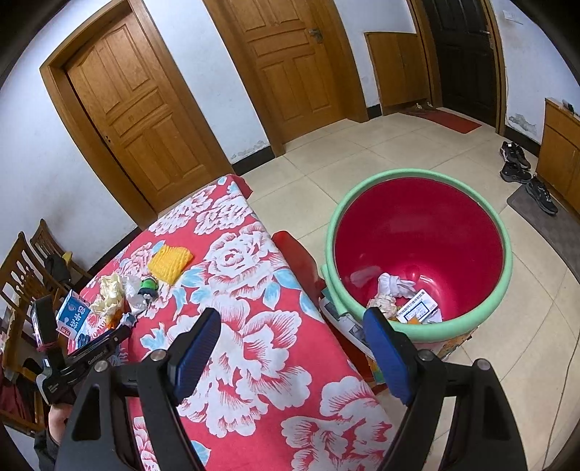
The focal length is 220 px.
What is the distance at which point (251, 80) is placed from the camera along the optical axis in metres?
1.25

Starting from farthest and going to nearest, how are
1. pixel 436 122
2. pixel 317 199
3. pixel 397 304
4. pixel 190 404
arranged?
pixel 436 122 → pixel 317 199 → pixel 397 304 → pixel 190 404

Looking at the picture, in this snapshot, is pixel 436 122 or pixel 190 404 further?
pixel 436 122

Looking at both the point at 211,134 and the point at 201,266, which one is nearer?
the point at 201,266

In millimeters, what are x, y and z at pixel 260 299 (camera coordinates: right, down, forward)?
(-31, 48, 219)

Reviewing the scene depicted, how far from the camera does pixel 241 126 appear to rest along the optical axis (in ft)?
4.84

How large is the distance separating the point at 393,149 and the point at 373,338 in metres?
1.60

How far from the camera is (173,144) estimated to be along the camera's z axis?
5.012 ft

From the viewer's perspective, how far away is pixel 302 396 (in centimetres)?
14.5

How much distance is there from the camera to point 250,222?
1.023 feet

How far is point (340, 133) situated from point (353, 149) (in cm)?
36.2

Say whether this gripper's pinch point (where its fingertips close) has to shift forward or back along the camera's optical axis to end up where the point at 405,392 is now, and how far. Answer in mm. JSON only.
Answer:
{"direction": "back", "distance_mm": 70}

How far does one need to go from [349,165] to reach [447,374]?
1460 millimetres

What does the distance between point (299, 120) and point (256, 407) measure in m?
2.13

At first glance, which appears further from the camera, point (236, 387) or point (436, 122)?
point (436, 122)

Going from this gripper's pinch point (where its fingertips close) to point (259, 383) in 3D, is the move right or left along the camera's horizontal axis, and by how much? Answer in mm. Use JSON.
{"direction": "left", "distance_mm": 28}

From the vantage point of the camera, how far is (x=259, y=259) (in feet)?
0.84

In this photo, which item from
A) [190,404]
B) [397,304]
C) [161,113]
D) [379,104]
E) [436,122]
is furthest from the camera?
[379,104]

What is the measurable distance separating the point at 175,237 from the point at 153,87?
1715mm

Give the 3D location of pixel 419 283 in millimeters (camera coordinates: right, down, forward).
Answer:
(279, 67, 420)

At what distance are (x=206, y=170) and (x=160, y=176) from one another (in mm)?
446

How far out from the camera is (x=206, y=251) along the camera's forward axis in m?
0.30

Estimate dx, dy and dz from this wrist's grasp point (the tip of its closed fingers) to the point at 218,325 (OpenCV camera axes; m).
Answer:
(-0.039, 0.002, -0.021)

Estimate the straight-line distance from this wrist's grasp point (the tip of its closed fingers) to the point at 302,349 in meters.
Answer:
0.06

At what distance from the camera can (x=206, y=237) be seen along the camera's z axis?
0.33 m

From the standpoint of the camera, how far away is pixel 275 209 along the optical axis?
1281 millimetres

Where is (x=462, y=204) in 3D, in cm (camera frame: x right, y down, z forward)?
(25.2, -6.9, 25.1)
